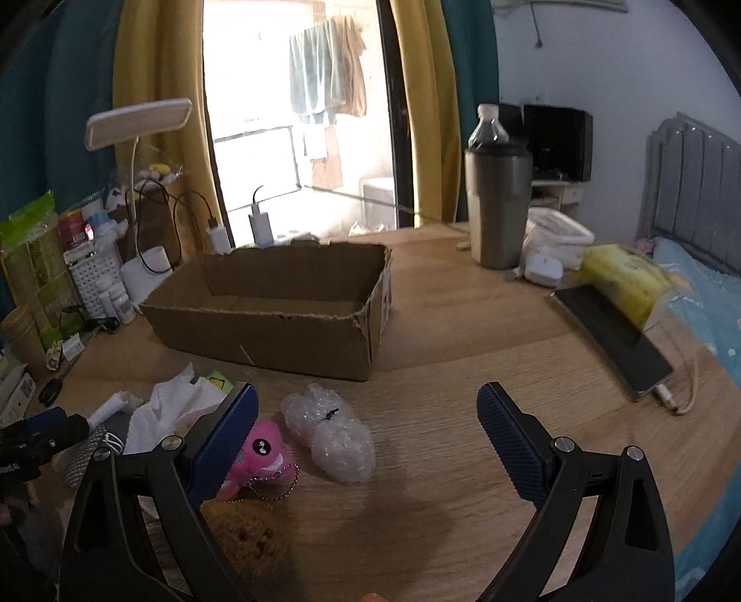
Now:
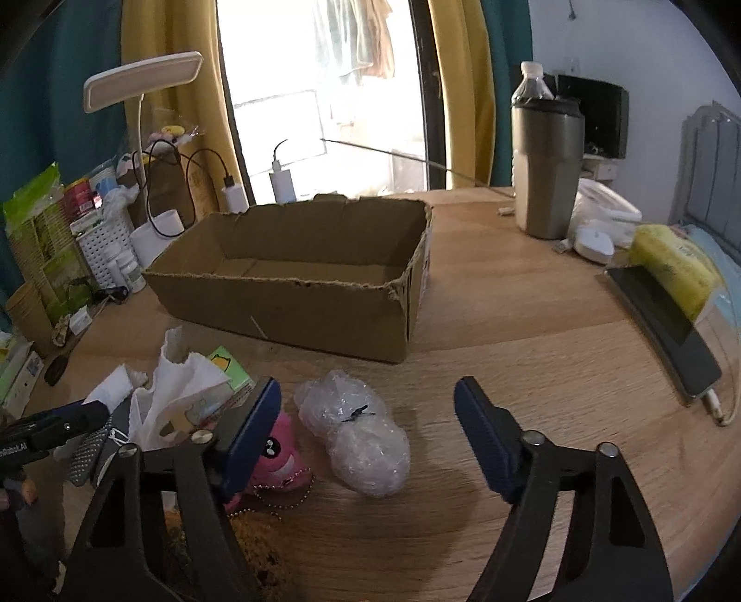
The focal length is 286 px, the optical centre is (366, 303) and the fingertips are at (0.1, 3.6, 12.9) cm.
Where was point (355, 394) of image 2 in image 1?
[328, 400]
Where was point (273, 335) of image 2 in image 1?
[259, 361]
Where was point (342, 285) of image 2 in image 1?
[316, 318]
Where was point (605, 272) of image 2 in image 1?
[552, 294]
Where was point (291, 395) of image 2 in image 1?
[277, 408]
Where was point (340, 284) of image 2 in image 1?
[314, 316]
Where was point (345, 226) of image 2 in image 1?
[317, 268]
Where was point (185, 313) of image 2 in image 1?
[178, 343]
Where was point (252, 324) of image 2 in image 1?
[241, 352]
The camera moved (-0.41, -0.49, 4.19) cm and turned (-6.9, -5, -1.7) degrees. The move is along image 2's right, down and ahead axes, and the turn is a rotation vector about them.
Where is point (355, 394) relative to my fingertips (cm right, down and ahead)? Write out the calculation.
Same point in image 1: (328, 400)
Lens distortion: small
Corrected for the turn = (328, 400) rotated by (6.9, 5, 1.7) degrees = (352, 362)
Parallax in y = 362 − 394 = -32 px
Pixels from centre = 362 − 303 = 59 px
Depth = (focal length × move down − pixels from centre × move ahead) / parallax = (286 × (-0.49) − 59 × 4.19) / (-32) = (-140.14 − 247.21) / (-32) = -387.35 / (-32) = 12.1 cm
Right of the camera ≈ -0.5 cm
Down from the camera ≈ 4.0 cm
Offset = (right, down, depth) − fingertips = (-0.5, 4.0, 12.1) − (0.1, 3.6, 12.9) = (-0.6, 0.4, -0.8) cm
Would closing now pinch that exact spot? yes
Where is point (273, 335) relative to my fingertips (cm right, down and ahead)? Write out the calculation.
Same point in image 1: (259, 361)
Lens distortion: too large to triangulate
Depth ≈ 20.8 cm
Right of the camera ≈ -7.0 cm
Down from the camera ≈ 2.4 cm
Offset = (right, down, depth) − fingertips = (-7.0, 2.4, 20.8) − (0.1, 3.6, 12.9) = (-7.1, -1.2, 7.9) cm
Would closing now pinch that exact spot? no
